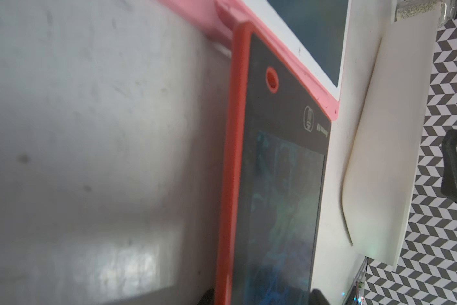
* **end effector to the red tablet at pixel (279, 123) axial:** 0.022 m
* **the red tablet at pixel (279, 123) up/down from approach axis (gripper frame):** 0.068 m up
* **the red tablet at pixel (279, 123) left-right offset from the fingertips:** 0.012 m to the right
